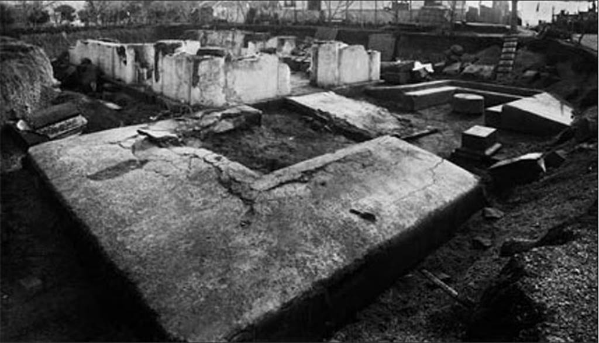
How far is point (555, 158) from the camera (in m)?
6.957
